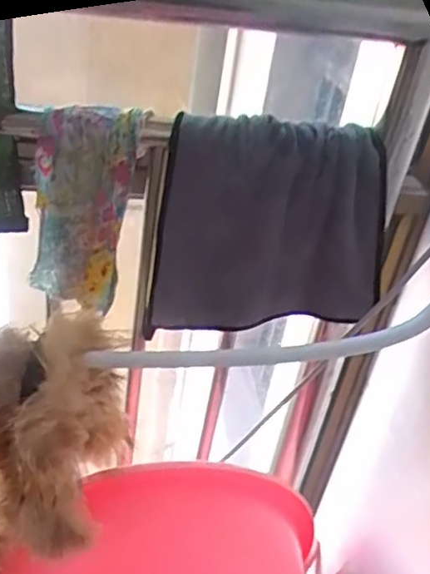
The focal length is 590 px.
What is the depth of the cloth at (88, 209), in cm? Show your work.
Opposite edges: (96, 106), (61, 299)
Real size ~ 21.7 cm
Apparent size = sqrt((96 - 61)**2 + (299 - 106)**2) = 196 px
Distance from the camera = focal length * real size / apparent size = 590 * 21.7 / 196 = 65.3 cm
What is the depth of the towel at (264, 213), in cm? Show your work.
Opposite edges: (157, 229), (384, 229)
Real size ~ 25.6 cm
Apparent size = 384 - 157 = 227 px
Distance from the camera = focal length * real size / apparent size = 590 * 25.6 / 227 = 66.5 cm
